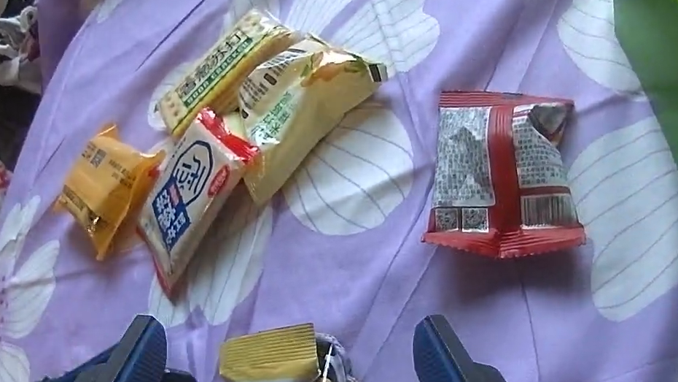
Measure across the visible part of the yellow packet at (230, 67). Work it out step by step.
Actual span ≈ 10.3 cm
Edge pixels: (168, 130), (277, 21)
Apparent span = √((277 - 168)² + (130 - 21)²) = 154 px
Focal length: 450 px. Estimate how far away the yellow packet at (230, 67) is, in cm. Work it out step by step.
Distance from the camera = focal length · actual span / apparent span = 450 · 10.3 / 154 = 30.1 cm
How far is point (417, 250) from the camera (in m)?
0.18
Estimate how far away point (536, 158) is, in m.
0.15
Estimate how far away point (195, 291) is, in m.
0.24
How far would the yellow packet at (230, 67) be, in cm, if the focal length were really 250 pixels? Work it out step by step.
Distance from the camera = focal length · actual span / apparent span = 250 · 10.3 / 154 = 16.7 cm
